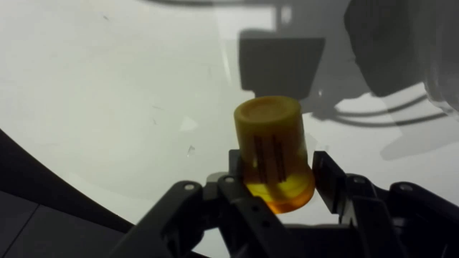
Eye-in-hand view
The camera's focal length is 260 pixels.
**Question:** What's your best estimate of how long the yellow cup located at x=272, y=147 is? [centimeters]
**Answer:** I make the yellow cup located at x=272, y=147 about 6.9 cm.

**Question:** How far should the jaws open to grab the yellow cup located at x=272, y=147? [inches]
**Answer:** Probably around 1.5 in.

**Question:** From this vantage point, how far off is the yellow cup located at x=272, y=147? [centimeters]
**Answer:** Estimated at 13.9 cm.

